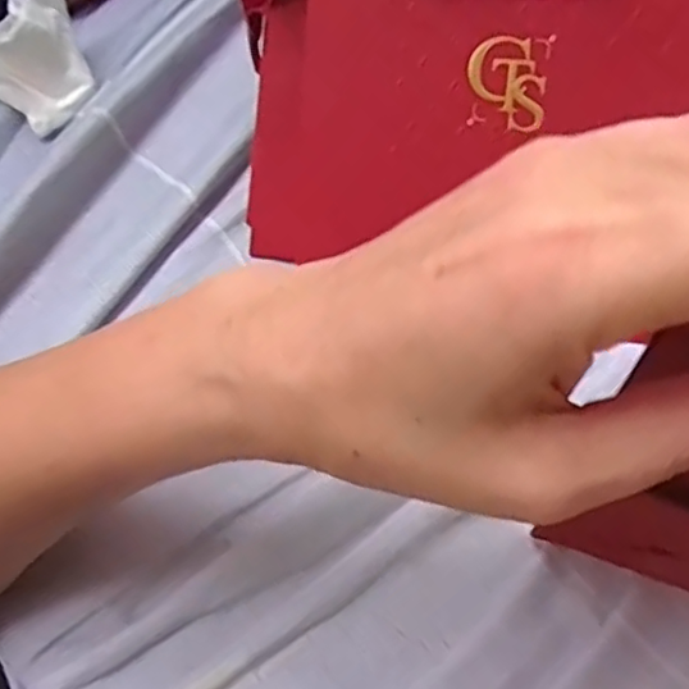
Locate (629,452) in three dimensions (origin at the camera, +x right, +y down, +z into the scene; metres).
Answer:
(0.052, 0.020, 0.139)

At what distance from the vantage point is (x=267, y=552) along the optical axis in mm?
251

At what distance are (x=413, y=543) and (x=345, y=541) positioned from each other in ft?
0.075

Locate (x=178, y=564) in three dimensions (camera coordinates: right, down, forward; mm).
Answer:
(-55, 73, 251)

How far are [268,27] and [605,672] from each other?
25.6cm

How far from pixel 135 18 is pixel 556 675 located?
0.344 m

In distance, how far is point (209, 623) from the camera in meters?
0.244

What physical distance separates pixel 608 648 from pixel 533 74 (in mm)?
188

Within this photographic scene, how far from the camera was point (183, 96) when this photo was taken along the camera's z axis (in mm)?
353

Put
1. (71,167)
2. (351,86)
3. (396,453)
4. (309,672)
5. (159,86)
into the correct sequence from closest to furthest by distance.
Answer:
1. (396,453)
2. (309,672)
3. (351,86)
4. (71,167)
5. (159,86)

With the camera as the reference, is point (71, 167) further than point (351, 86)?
Yes

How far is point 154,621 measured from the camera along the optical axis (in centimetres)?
24.3

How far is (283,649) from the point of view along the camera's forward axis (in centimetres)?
24.1

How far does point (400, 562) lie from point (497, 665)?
0.141 feet

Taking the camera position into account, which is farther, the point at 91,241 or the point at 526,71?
the point at 91,241

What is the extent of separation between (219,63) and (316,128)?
0.101 m

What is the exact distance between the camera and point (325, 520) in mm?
256

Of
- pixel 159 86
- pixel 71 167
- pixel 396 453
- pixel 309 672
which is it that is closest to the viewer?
pixel 396 453

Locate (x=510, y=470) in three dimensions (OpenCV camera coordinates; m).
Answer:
(0.030, 0.023, 0.138)

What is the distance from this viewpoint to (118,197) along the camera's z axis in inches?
12.83

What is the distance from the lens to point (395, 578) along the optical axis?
0.817 feet

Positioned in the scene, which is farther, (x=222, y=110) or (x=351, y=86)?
(x=222, y=110)

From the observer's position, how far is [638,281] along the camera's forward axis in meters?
0.112
